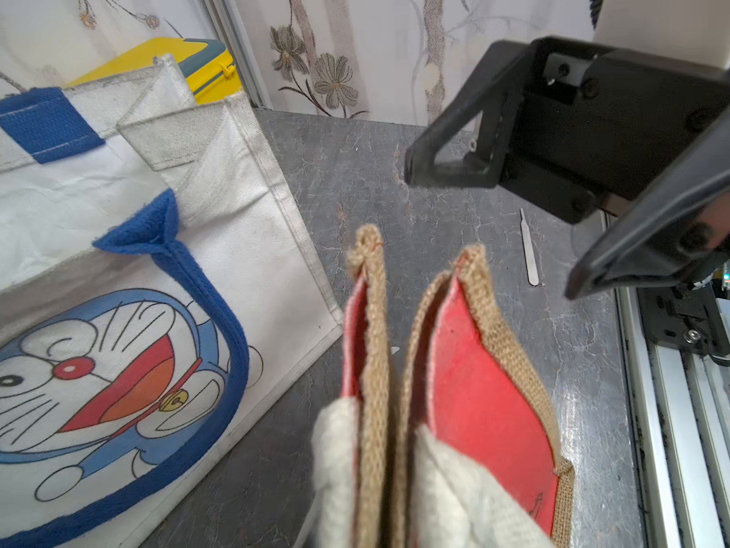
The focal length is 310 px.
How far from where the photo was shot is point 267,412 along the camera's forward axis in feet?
0.977

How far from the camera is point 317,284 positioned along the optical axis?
28.1cm

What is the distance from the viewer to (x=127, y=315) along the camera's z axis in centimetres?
17.4

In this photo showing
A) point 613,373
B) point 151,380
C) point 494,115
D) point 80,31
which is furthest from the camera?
point 80,31

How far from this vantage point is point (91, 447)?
206 millimetres

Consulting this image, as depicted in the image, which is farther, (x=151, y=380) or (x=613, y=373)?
(x=613, y=373)

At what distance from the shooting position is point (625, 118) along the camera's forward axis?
0.346ft

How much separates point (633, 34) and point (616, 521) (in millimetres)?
306

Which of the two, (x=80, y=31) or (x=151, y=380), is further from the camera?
(x=80, y=31)

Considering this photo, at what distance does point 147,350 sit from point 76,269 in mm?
72

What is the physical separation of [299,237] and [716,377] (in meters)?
0.382

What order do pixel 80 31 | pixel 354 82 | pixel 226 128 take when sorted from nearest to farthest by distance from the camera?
pixel 226 128 < pixel 80 31 < pixel 354 82

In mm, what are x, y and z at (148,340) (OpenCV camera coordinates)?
(-126, 37, 190)

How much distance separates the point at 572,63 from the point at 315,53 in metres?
0.530

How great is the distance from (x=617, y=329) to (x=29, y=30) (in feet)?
2.319

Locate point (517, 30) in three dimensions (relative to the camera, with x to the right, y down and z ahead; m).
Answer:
(0.217, -0.324, 0.415)

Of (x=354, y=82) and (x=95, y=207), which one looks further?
(x=354, y=82)

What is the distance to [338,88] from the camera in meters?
0.568

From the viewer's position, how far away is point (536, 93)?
13.0cm

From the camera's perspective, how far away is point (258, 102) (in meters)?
0.645

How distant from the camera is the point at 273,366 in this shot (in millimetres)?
282

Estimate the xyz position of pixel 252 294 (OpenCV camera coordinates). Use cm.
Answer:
(-8.3, 1.4, 23.7)

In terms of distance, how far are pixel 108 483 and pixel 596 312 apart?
1.422 ft
